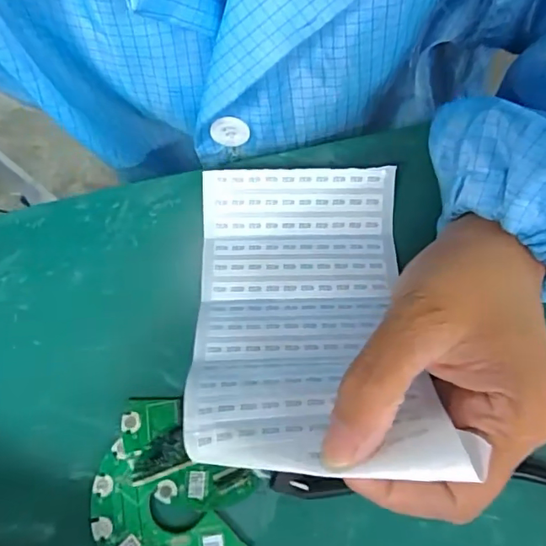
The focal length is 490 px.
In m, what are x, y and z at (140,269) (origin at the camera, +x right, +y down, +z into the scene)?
(-0.062, -0.002, 0.231)

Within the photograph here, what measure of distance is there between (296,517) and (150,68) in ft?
0.67

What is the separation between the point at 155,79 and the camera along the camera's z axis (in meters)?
0.22

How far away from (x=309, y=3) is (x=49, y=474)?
0.22 m

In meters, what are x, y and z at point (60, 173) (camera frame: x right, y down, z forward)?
(-0.476, -0.223, 1.106)

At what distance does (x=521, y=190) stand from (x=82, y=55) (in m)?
0.18

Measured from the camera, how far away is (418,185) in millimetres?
237

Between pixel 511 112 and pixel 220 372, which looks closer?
pixel 511 112

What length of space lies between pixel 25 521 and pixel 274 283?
0.15 meters

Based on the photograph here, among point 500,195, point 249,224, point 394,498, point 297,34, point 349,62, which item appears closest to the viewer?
point 394,498

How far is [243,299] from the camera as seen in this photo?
0.22 meters

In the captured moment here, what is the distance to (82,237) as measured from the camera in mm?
235

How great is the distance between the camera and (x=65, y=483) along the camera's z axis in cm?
21.4

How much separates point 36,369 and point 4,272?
0.159ft

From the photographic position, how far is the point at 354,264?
22.8 centimetres

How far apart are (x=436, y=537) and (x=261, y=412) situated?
0.331 feet

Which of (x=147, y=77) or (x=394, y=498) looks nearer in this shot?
(x=394, y=498)

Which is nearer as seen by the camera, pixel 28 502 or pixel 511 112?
pixel 511 112

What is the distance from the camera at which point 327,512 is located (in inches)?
8.14

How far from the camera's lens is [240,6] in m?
0.18

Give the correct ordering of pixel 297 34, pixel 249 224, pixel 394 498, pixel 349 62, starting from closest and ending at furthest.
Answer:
pixel 394 498
pixel 297 34
pixel 349 62
pixel 249 224

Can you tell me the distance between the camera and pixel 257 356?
20.0 centimetres

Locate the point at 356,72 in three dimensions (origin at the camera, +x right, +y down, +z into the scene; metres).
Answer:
(0.037, -0.089, 0.219)
